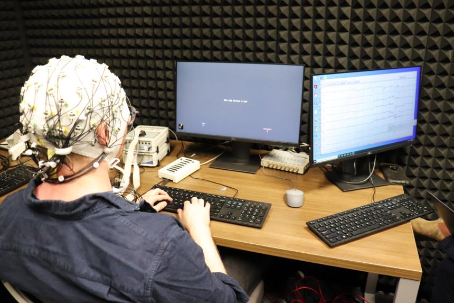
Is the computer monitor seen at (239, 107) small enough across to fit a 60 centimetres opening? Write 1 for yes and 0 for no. 1
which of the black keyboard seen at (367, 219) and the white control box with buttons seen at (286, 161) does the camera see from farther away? The white control box with buttons.
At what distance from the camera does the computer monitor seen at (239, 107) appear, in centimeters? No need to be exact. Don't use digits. Two hundred twenty-five centimetres.
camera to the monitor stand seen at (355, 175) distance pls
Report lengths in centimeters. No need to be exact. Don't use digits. Two hundred nineteen centimetres.
